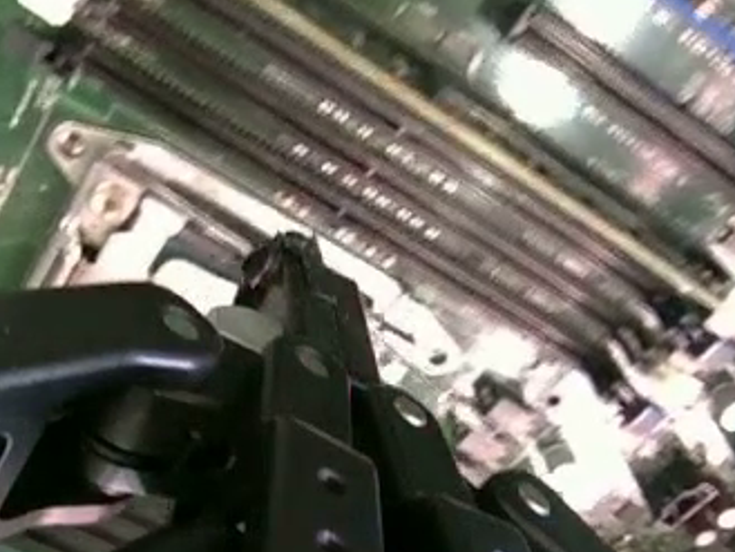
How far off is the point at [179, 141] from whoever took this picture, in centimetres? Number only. 18.1
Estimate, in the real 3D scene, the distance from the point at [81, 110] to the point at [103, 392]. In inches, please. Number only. 3.6
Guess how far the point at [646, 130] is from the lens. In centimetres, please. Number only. 18.1
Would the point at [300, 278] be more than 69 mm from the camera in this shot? yep
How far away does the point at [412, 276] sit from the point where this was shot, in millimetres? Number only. 199
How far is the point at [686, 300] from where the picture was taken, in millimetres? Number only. 202
